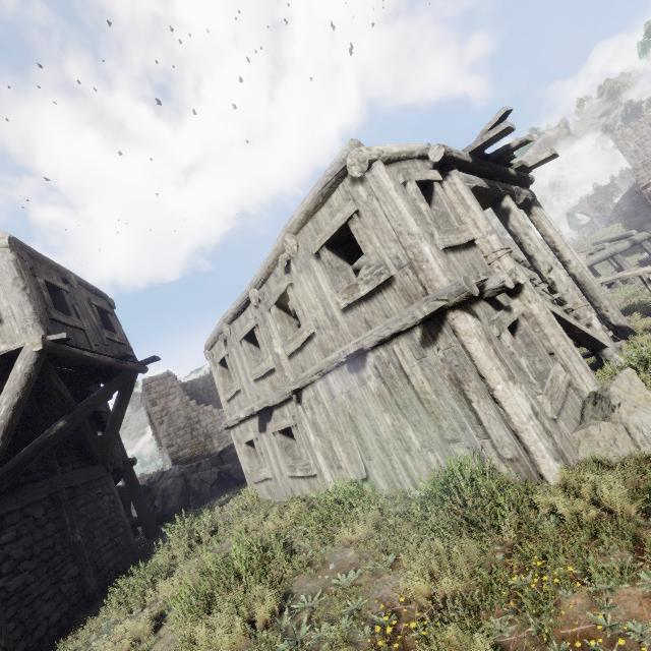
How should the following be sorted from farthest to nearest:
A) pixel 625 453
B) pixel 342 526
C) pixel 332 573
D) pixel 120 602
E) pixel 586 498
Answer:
pixel 120 602, pixel 342 526, pixel 332 573, pixel 625 453, pixel 586 498

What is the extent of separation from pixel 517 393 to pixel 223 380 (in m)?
9.03

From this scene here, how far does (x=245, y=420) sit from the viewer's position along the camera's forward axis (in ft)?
33.6

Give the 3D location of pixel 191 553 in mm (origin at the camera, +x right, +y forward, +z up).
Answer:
(-3368, 8195, -5750)

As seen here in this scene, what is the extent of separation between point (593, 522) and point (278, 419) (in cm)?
691

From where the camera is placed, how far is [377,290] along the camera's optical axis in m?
5.40

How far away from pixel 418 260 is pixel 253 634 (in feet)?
16.8

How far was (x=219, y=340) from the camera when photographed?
10742 mm

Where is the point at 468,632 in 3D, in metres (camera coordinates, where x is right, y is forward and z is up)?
(1.10, 2.52, -2.37)

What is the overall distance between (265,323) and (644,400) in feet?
23.0

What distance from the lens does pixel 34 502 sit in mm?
7742

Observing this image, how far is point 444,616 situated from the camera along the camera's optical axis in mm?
2717

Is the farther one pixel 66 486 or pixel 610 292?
pixel 610 292

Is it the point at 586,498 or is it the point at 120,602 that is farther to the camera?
the point at 120,602

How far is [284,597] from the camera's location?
14.5 feet

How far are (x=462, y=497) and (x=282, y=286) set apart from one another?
5159mm

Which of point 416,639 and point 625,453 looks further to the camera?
point 625,453

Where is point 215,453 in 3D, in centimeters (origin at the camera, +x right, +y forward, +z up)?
(-751, 2216, -869)

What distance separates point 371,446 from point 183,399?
19752 mm

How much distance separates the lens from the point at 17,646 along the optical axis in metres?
6.00

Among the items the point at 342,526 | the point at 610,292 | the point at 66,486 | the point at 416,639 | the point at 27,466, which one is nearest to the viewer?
the point at 416,639

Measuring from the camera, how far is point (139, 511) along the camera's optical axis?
1255 centimetres

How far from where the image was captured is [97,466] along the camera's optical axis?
34.2ft
